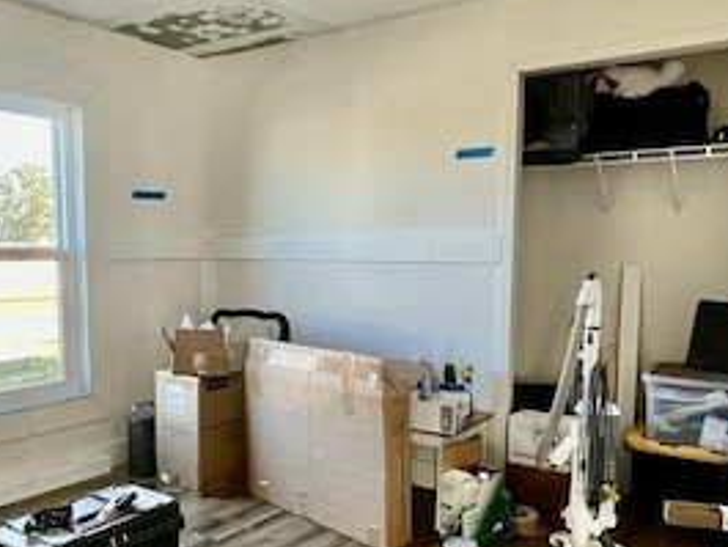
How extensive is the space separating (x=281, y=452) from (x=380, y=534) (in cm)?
68

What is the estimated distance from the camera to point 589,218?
12.9ft

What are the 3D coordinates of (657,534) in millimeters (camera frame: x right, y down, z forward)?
(1308, 1208, 3255)

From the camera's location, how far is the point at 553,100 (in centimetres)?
373

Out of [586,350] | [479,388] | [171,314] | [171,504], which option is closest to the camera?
[171,504]

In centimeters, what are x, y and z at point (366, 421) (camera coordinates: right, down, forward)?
(-1, 67, 304)

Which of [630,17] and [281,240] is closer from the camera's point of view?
[630,17]

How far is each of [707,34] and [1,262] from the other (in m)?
3.36

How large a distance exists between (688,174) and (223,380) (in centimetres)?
256

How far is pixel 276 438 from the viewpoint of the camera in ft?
11.2

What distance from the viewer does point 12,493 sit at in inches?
130

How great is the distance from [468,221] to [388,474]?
1.37 m

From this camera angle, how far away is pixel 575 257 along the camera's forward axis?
13.0 feet

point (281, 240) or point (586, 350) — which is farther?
point (281, 240)

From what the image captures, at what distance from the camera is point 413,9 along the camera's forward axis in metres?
3.72

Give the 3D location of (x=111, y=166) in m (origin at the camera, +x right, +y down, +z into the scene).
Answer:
(-1.47, -0.60, 3.88)

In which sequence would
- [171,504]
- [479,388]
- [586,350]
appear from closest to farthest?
[171,504]
[586,350]
[479,388]

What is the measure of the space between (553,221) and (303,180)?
4.71 feet

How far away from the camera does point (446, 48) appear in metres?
3.70

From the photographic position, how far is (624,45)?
3.26 metres

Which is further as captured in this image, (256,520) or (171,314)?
(171,314)

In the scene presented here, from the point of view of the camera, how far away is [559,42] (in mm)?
3413

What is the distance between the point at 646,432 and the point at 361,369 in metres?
1.39
